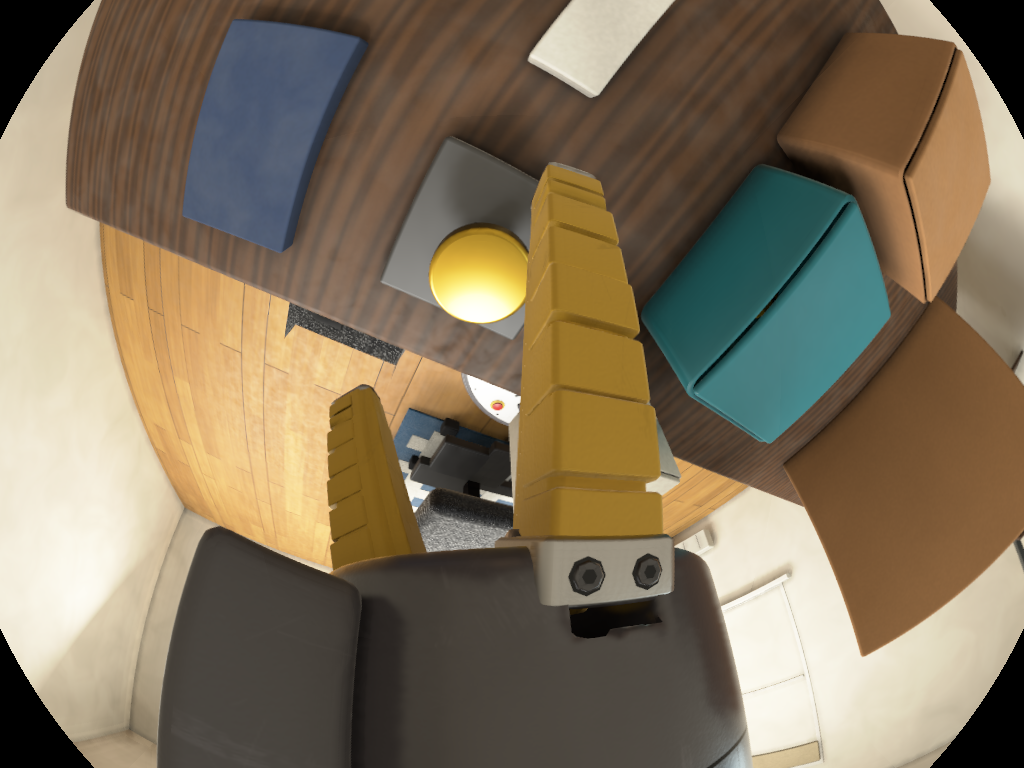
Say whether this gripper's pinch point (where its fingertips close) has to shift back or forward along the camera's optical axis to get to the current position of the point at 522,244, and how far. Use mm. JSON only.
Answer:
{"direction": "forward", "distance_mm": 63}

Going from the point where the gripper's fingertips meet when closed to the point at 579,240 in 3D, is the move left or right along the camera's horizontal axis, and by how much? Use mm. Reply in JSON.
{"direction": "right", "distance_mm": 17}

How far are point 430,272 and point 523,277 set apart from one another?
60 mm

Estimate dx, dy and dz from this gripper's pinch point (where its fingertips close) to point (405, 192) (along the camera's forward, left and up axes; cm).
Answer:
(10.6, 8.6, 15.1)

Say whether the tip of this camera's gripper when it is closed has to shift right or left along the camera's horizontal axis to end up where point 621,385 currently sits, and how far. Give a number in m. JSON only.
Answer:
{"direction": "right", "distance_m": 0.020}

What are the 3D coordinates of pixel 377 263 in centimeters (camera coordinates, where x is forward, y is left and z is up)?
(28.7, 12.5, 11.2)

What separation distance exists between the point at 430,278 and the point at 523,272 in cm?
6.0

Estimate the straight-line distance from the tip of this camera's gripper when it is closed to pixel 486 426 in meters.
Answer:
1.406

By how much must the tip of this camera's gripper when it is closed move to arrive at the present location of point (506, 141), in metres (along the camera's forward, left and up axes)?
(0.084, 0.001, 0.183)

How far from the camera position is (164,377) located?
1.215 meters

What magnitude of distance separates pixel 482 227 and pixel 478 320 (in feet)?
0.214

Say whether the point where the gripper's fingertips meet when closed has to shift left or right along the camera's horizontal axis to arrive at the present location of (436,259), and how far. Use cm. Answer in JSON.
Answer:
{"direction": "left", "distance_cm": 4.4}

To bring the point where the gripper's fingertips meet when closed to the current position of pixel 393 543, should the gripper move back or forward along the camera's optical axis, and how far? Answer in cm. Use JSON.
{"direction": "back", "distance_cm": 6.0}

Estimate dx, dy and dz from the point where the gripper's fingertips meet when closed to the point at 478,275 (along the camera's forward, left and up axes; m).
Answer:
(0.070, 0.018, 0.059)

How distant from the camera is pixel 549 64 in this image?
0.551 feet

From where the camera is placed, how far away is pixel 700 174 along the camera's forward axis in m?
0.238

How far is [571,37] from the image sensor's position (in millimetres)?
152

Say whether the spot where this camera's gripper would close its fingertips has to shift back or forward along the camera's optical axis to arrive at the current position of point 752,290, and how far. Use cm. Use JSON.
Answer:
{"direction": "forward", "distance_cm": 6.6}

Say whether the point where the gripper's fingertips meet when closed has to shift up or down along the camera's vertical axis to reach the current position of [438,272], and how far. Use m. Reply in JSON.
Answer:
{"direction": "up", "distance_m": 0.061}

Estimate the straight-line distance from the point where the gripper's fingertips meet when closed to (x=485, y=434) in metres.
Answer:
1.435
